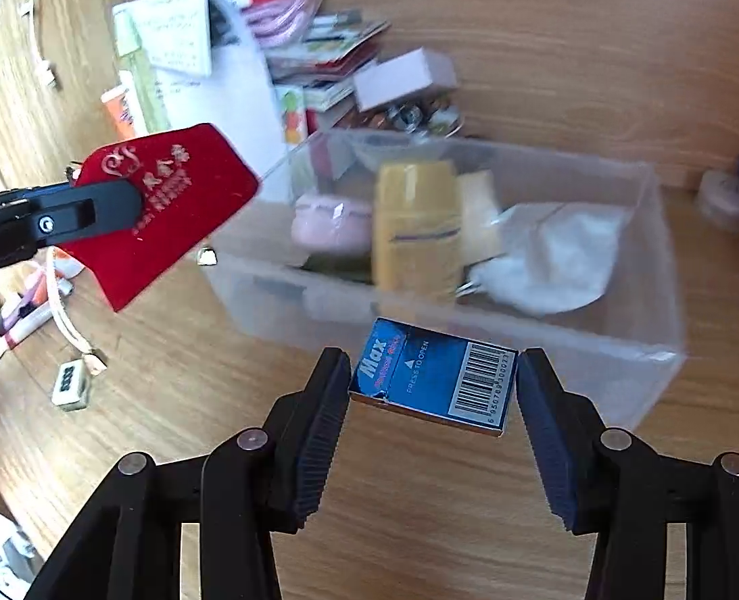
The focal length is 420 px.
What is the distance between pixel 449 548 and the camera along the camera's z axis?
16.8 cm

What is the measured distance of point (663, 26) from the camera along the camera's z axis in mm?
230

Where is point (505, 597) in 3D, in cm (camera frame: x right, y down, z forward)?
(5.4, 13.6, 14.5)

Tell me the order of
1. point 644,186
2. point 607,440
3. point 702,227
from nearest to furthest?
point 607,440
point 644,186
point 702,227

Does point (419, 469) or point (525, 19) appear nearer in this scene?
point (419, 469)

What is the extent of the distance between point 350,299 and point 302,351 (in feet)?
0.282

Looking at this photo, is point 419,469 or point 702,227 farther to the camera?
point 702,227

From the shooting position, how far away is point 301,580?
0.543 feet

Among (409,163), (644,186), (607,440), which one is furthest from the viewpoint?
(644,186)

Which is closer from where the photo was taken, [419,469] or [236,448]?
[236,448]

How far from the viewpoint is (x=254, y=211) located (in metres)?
0.282

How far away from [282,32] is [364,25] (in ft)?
0.252

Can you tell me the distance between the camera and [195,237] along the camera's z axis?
14.4 cm

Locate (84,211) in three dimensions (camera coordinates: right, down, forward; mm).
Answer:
(-104, -28, 122)

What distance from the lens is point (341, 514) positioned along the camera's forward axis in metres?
0.188

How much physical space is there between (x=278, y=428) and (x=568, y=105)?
1.240 feet

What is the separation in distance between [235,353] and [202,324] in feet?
0.146

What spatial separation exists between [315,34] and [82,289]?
0.326 meters

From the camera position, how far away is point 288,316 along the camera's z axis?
234 millimetres

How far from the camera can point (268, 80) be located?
302 millimetres

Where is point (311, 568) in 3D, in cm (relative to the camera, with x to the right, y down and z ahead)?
(-3.2, 12.9, 16.9)

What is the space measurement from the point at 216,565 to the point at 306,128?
343 mm

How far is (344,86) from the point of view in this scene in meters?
0.332
